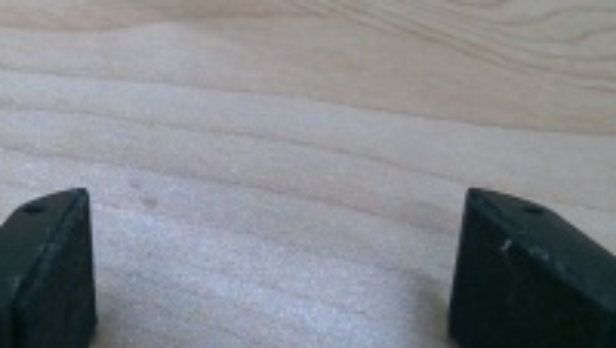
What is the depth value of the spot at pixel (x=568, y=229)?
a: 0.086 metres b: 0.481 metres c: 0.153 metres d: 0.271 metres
a
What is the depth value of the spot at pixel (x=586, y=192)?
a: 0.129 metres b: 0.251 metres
a
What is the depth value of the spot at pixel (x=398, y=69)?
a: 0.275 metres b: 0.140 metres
b
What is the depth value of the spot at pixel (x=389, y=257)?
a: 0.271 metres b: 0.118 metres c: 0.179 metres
b
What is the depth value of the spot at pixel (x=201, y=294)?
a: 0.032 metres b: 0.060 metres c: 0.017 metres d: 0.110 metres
d
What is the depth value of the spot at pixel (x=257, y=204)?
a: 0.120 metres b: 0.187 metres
a
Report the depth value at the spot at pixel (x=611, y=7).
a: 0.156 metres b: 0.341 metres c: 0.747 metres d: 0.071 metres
a
